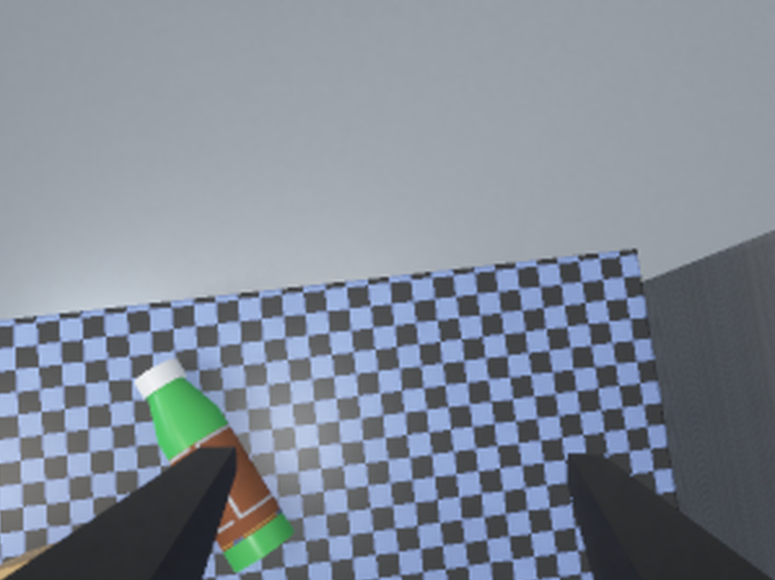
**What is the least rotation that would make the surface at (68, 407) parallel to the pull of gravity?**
90 degrees

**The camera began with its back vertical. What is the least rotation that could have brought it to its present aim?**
83 degrees

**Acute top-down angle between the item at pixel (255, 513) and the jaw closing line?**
56 degrees

